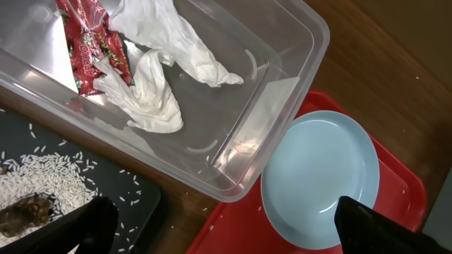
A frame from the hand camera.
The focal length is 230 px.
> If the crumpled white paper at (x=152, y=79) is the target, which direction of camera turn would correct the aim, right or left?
left
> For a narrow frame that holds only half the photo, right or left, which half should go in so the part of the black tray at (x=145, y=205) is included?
left
